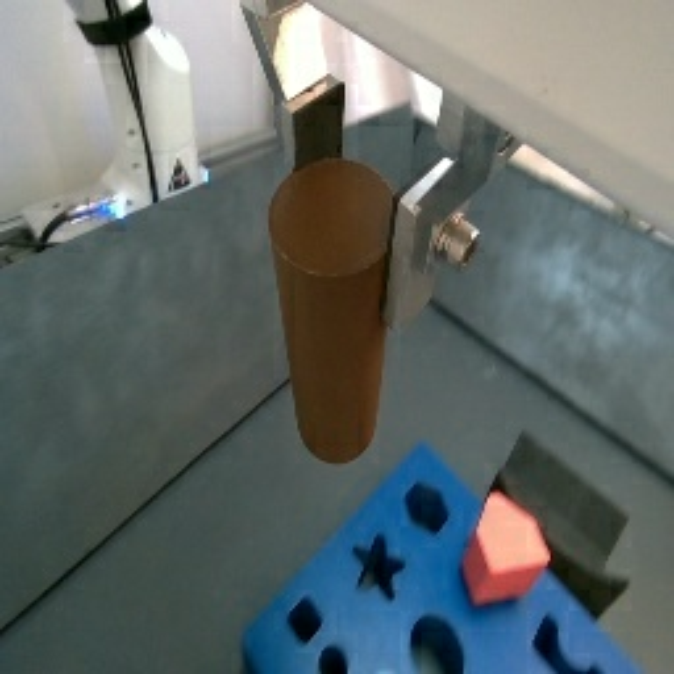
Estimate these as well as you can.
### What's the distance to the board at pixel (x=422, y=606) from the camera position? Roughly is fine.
Somewhere near 34 centimetres.

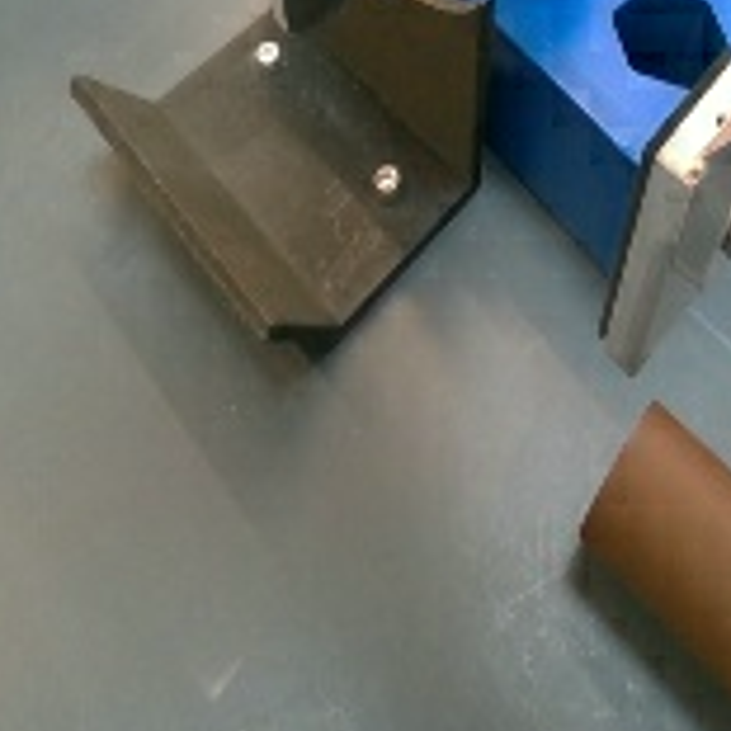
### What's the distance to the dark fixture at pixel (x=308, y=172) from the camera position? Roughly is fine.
Somewhere near 30 centimetres.

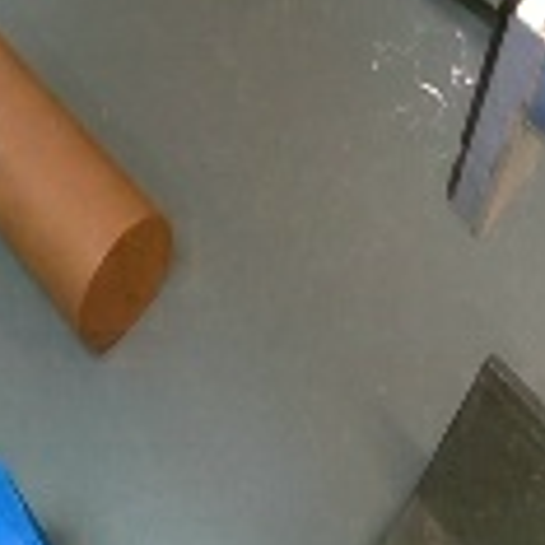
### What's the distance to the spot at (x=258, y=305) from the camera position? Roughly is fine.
Somewhere near 26 centimetres.

